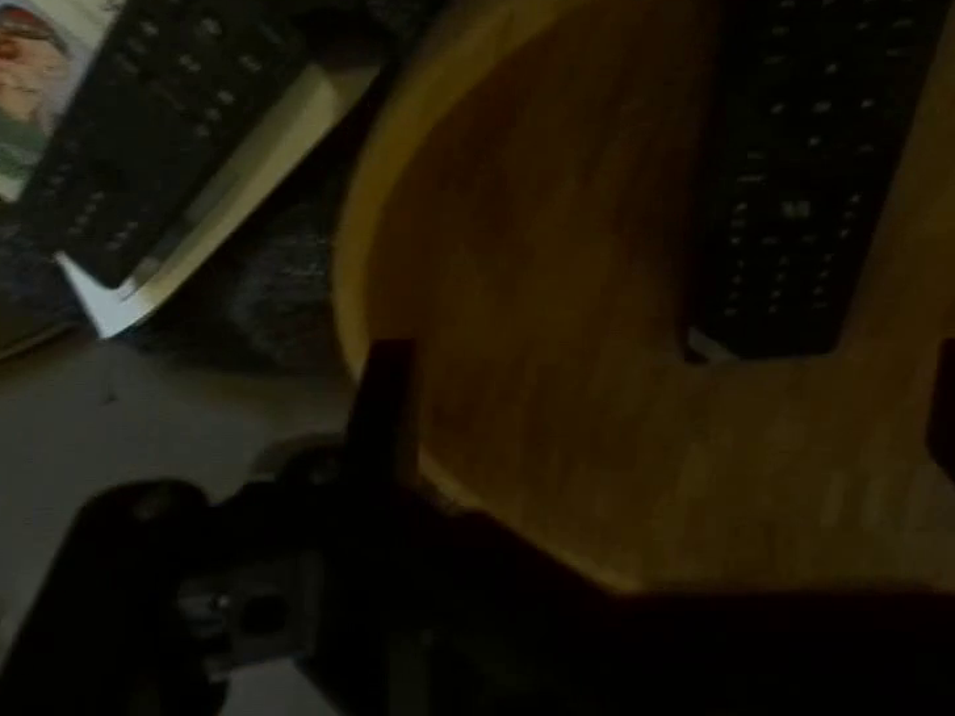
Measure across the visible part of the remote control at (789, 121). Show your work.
Actual span ~ 5.4 cm
Endpoints: (711, 102), (902, 149)
Span in pixels = sqrt((902 - 711)**2 + (149 - 102)**2) = 197 px
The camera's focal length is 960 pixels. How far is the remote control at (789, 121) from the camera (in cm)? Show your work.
Distance from the camera = focal length * actual span / span in pixels = 960 * 5.4 / 197 = 26.3 cm
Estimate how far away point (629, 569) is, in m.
0.324
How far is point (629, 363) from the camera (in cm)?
32.9
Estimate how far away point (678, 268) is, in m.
0.318
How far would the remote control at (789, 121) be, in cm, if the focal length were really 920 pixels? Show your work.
Distance from the camera = focal length * actual span / span in pixels = 920 * 5.4 / 197 = 25.2 cm
